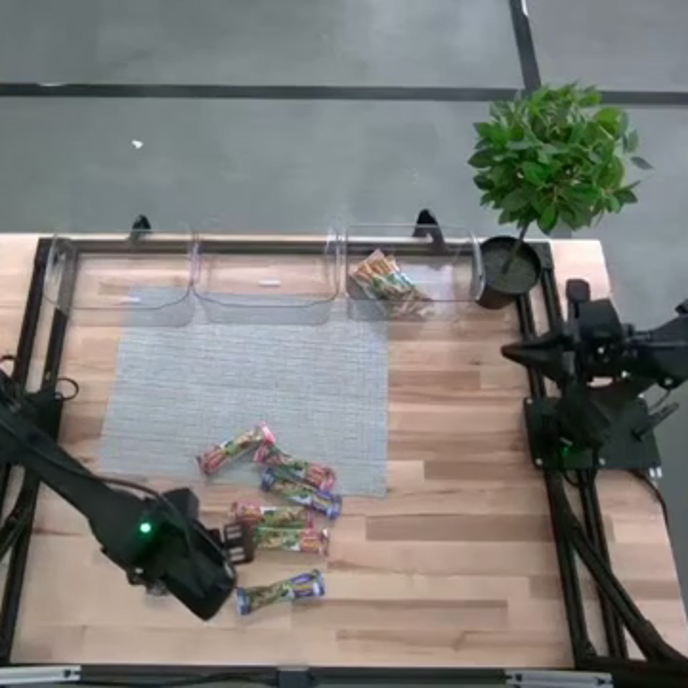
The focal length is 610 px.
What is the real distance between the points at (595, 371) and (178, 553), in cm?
52.2
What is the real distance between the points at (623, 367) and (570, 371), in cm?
5.5
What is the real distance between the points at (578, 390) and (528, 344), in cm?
9.2
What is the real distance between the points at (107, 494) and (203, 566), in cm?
14.0
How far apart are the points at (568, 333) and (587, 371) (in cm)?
5.0
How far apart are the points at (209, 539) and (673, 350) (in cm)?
59.4
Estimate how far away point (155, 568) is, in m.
0.681
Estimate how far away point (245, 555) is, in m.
0.790
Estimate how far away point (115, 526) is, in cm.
65.3
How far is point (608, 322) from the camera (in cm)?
65.4
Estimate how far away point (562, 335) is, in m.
0.724
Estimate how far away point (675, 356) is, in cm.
60.0
